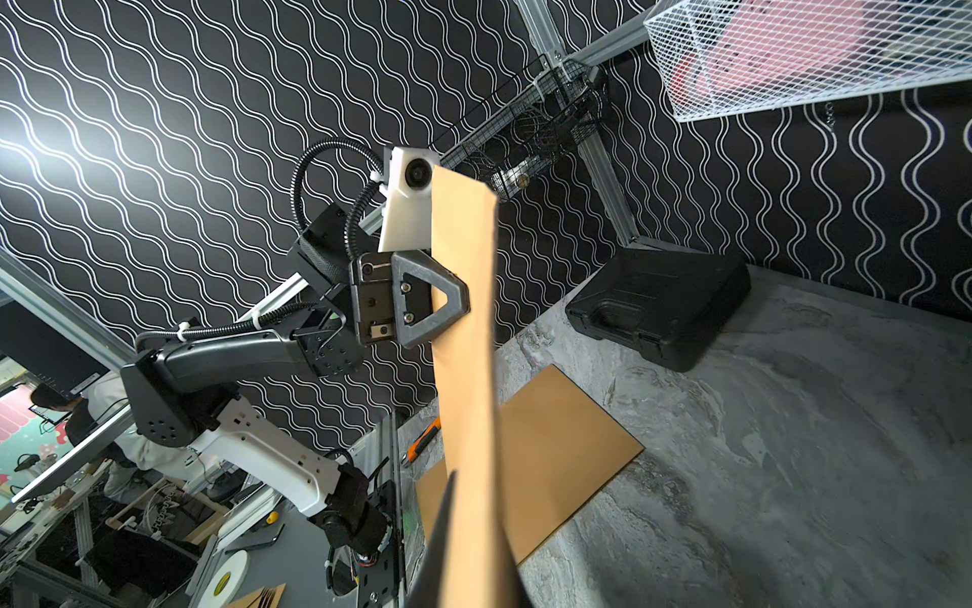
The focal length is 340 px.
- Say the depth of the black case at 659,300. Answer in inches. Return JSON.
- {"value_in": 21.4}
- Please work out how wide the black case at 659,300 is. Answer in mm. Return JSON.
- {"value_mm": 227}
